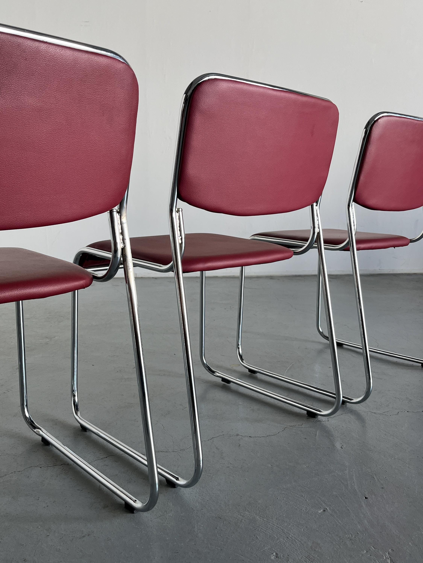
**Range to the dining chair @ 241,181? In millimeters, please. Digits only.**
1533

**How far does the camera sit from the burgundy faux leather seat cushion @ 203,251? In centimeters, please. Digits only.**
161.9

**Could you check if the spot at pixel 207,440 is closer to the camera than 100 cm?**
No.

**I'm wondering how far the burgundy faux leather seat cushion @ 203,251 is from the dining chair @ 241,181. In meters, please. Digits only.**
0.181

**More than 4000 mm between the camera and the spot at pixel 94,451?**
No.

